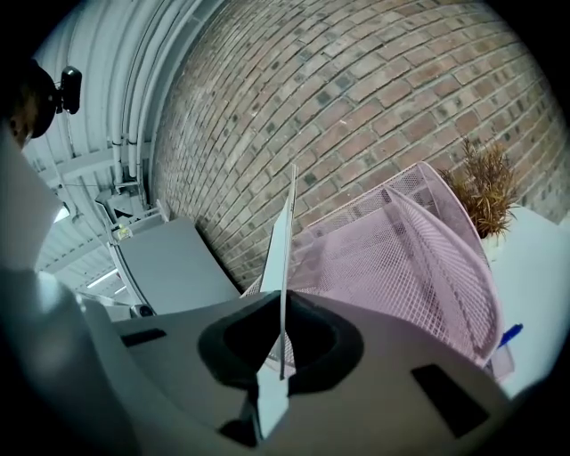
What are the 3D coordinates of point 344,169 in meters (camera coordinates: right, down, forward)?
(0.175, -0.167, 0.361)

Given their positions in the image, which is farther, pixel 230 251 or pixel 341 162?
pixel 230 251

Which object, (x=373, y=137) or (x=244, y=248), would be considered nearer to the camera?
(x=373, y=137)

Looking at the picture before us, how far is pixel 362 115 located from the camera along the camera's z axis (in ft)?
0.904

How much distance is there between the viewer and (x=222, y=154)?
0.557 meters

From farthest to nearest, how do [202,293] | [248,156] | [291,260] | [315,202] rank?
[202,293] → [291,260] → [248,156] → [315,202]

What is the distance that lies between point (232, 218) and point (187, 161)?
518mm

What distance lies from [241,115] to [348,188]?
49.6 centimetres

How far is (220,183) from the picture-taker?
0.632 meters

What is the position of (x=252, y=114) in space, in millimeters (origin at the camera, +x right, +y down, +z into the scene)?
(-122, -423, 416)

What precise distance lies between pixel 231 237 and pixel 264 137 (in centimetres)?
55.4

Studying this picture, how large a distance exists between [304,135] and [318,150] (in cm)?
6.6

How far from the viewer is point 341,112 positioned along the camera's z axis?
298mm

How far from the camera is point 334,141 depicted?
34.2 cm

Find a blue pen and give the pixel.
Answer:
(508,336)

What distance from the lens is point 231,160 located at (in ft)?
1.791

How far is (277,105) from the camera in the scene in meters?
0.366

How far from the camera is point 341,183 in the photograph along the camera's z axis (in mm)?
380
